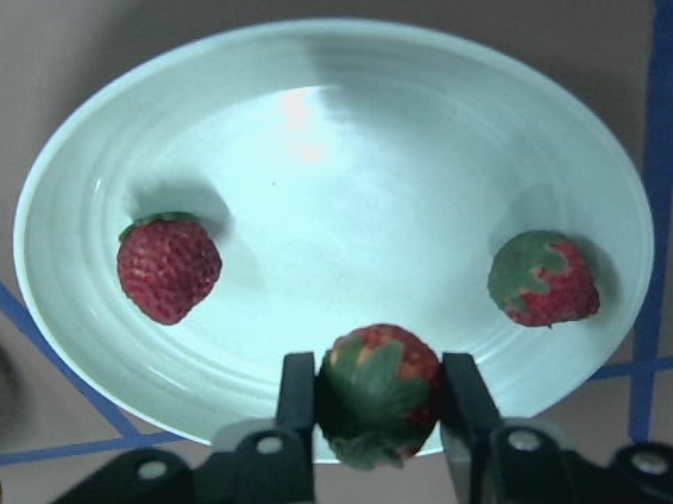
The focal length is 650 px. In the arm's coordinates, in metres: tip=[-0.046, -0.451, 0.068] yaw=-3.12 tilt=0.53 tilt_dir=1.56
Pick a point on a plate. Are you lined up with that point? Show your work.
Plate: pixel (358, 161)
Where the gripper would land: (380, 388)
Error right in the image ≈ -0.005 m
Error up in the image ≈ 0.021 m
Image right, in the arm's axes = (cos(yaw), sin(yaw)) = (cos(-3.12), sin(-3.12)) = (-1.000, -0.022)
Image up, in the arm's axes = (-sin(yaw), cos(yaw)) = (0.022, -1.000)
Move = error right × image right + error up × image up = -0.005 × (-1.000, -0.022) + 0.021 × (0.022, -1.000) = (0.005, -0.021) m
Goal = tip + move = (-0.046, -0.451) + (0.005, -0.021) = (-0.041, -0.472) m
Length of the move = √(0.005² + (-0.021)²) = 0.022 m
Lined up (within 0.02 m)? 0.022 ≥ 0.02, so no
